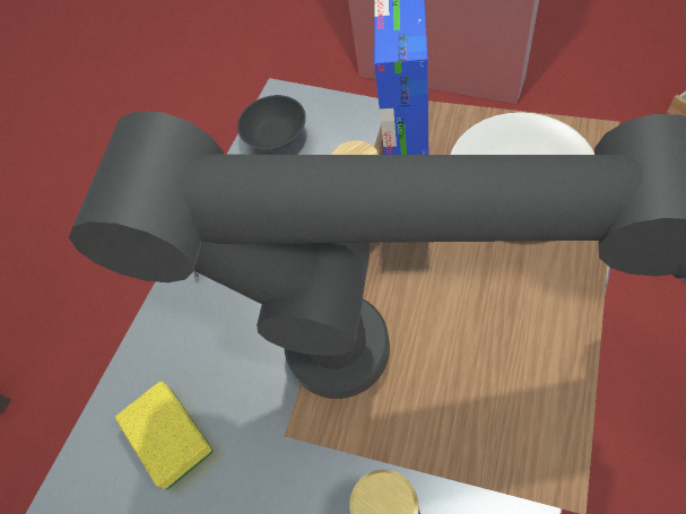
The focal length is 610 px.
Given the box near column 401, row 70 and the bowl near column 271, row 122, return the one farther from the camera. The bowl
Which one is deeper in the image, the sponge near column 163, row 435 or the surface at column 149, row 227? The sponge near column 163, row 435
How far does the sponge near column 163, row 435 sit from the box near column 401, row 70, in centimetres? Roughly 51.0 cm
Identify whichever of the surface at column 384, row 343 and the surface at column 278, row 106 lies farther from the camera. The surface at column 278, row 106
The surface at column 548, row 95 vs the surface at column 546, row 342: is the first one farther from the camera? Yes
